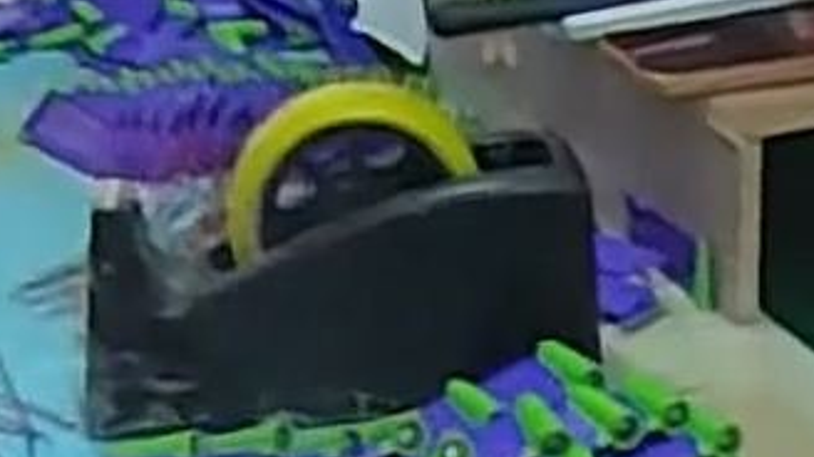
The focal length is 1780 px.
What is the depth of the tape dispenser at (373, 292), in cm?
64.7
